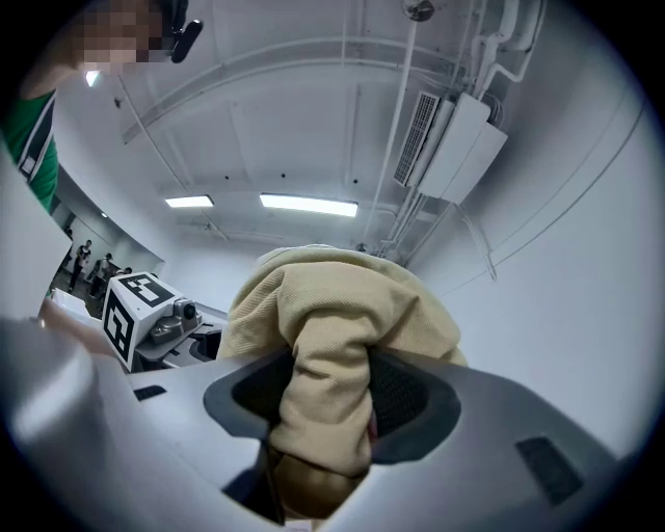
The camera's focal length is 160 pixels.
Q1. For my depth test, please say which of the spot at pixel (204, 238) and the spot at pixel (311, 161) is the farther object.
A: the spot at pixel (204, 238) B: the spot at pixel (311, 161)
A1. A

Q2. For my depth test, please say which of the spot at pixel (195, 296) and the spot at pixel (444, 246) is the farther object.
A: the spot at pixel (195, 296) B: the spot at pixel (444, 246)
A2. A

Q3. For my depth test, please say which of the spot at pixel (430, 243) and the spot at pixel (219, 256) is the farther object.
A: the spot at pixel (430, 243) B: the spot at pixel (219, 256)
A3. B

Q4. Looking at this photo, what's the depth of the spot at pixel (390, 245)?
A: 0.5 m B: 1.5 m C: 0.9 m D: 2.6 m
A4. D

